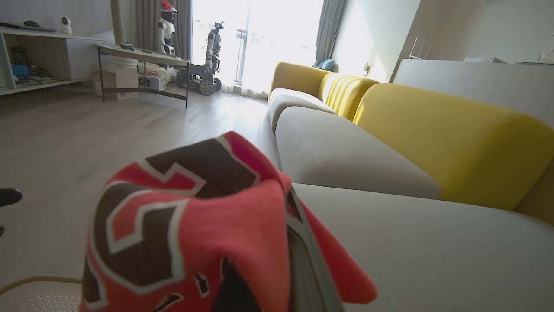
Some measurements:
Tell me the distance from the camera to the surface at (497, 100). Measure in inches. Roughly is fine.
Answer:
Around 39 inches.
Out of the surface at (476, 63) and the surface at (82, 22), which is closer in?
Answer:
The surface at (476, 63).
Let me know the depth of the surface at (69, 257). Measure in inches. Roughly is fine.
Answer:
Around 24 inches.
The surface at (445, 225) — depth in inches? Roughly is fine.
Answer:
Around 20 inches.
So how far away from us is the surface at (144, 34) in this picture in inches? Roughly is fine.
Answer:
Around 131 inches.
Camera distance of the surface at (274, 107) in inches? Roughly is fine.
Answer:
Around 81 inches.
Kindly provide the distance between the surface at (69, 257) and the surface at (144, 34). Measure in inches. Roughly is fine.
Answer:
Around 149 inches.
